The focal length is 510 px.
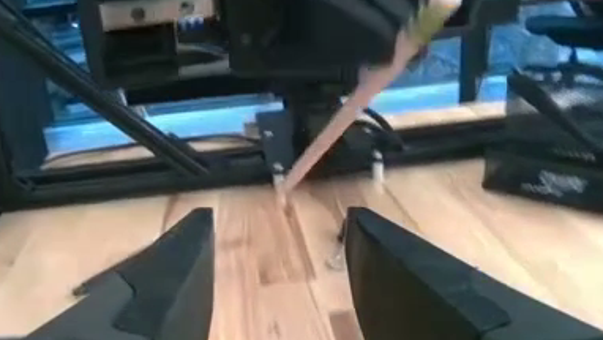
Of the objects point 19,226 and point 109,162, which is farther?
point 109,162

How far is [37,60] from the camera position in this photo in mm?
468

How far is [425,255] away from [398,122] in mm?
622

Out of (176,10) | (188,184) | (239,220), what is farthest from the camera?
(188,184)

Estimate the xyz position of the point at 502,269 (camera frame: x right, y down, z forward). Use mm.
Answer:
(146, 72, 403)

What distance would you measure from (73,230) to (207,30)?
1.166 ft

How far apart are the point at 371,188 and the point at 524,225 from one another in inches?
5.53

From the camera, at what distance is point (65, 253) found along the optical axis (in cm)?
44.8

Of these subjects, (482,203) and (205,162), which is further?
(205,162)

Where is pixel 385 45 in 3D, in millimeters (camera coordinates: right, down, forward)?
(30, -46, 191)

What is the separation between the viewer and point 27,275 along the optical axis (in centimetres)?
41.9

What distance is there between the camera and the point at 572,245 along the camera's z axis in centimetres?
42.6

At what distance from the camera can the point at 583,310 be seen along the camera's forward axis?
35.9 centimetres

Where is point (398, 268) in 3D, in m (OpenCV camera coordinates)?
(0.014, 0.015, 0.080)

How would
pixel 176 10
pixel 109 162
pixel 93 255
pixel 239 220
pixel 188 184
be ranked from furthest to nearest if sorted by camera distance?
pixel 109 162
pixel 188 184
pixel 239 220
pixel 93 255
pixel 176 10

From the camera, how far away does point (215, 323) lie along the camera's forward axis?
35.9 cm

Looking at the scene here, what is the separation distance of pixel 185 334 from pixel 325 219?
0.412 meters

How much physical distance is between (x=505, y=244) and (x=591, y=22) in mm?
3077

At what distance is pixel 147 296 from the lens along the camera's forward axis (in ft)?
0.218

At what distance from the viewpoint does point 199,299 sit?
0.085m

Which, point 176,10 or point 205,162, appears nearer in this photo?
point 176,10

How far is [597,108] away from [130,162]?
0.476 metres

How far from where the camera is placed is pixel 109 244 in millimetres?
459
